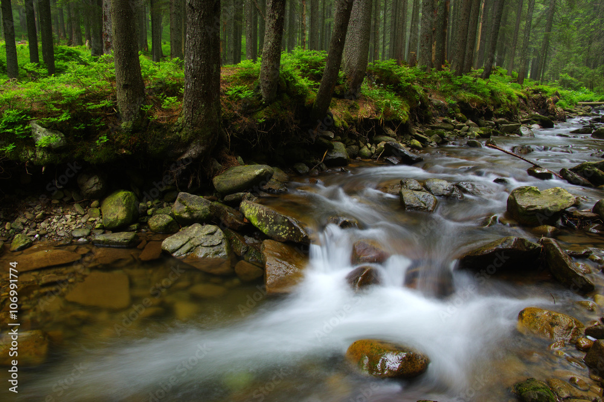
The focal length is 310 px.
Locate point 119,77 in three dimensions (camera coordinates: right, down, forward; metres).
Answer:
(-3.43, -2.32, 5.84)

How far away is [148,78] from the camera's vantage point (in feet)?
23.1

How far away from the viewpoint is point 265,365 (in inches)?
145

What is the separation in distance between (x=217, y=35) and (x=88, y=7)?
10107 millimetres

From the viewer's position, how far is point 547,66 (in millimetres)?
54750

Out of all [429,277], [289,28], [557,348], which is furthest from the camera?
[289,28]

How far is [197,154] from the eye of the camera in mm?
6547

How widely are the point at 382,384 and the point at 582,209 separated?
5971 mm

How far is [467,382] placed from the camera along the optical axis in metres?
3.34

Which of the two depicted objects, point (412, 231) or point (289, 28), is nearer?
point (412, 231)

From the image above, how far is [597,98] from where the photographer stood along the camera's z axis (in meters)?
29.6

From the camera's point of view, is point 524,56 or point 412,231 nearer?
point 412,231

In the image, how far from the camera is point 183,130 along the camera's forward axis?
20.9 ft

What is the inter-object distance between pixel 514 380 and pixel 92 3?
61.9 feet

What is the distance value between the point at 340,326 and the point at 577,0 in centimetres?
3712

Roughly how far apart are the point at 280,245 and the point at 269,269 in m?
0.59

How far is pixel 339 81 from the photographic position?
1063 centimetres

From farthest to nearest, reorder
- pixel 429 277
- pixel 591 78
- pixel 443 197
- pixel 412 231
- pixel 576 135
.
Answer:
pixel 591 78 > pixel 576 135 > pixel 443 197 > pixel 412 231 > pixel 429 277

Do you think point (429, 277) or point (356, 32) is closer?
point (429, 277)

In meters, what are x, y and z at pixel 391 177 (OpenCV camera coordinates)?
(2.51, -0.66, 8.72)

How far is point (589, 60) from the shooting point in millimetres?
38000

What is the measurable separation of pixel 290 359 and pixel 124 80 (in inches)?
225

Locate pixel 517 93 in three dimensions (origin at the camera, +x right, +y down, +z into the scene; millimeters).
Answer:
(14141, -7041, 20297)
